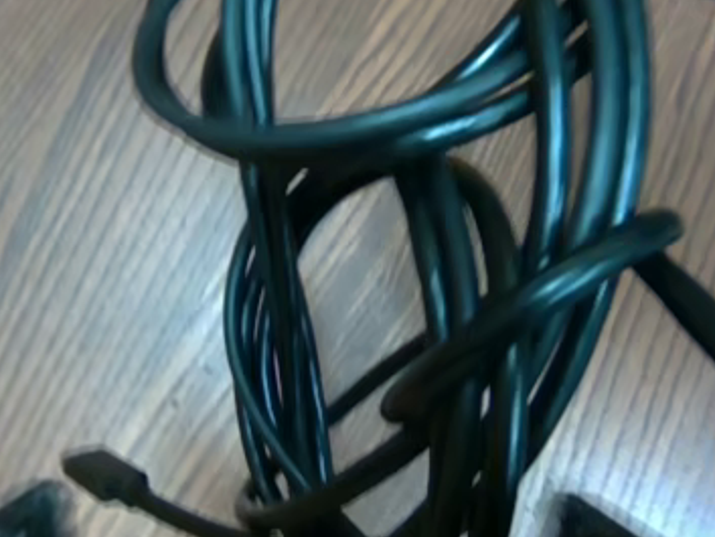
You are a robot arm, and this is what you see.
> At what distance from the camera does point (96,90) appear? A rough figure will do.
around 34 centimeters
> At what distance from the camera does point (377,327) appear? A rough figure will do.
around 33 centimeters
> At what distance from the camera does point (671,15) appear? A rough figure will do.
around 38 centimeters
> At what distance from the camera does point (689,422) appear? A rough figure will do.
around 34 centimeters
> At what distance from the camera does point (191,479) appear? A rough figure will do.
around 31 centimeters
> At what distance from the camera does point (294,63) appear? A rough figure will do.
around 36 centimeters
